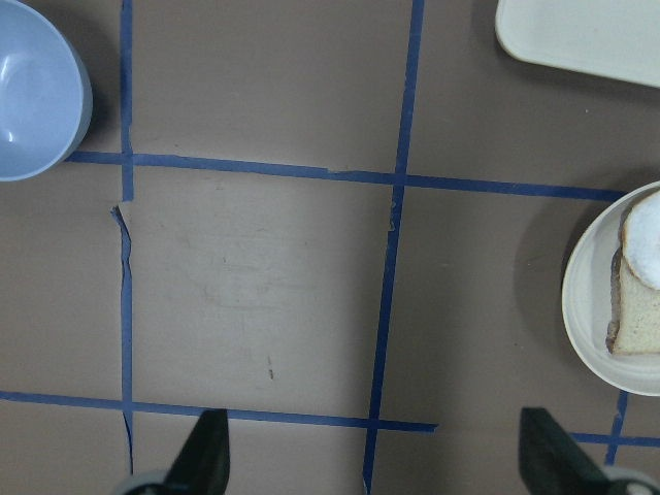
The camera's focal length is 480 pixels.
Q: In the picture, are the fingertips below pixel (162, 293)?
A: yes
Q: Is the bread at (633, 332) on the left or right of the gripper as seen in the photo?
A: right
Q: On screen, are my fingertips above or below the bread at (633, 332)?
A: below
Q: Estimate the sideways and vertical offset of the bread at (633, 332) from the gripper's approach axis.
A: 25.8 centimeters to the right and 4.8 centimeters down
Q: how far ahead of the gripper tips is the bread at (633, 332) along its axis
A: approx. 27.0 centimeters
